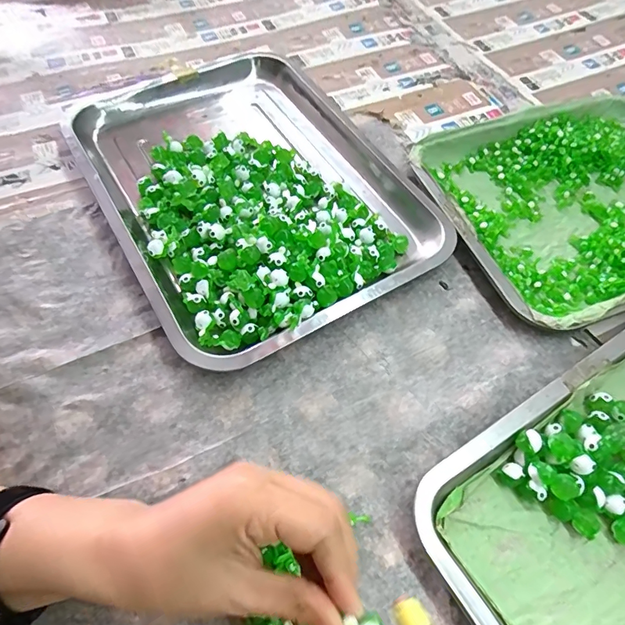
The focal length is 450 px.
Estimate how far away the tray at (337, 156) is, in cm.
43.2
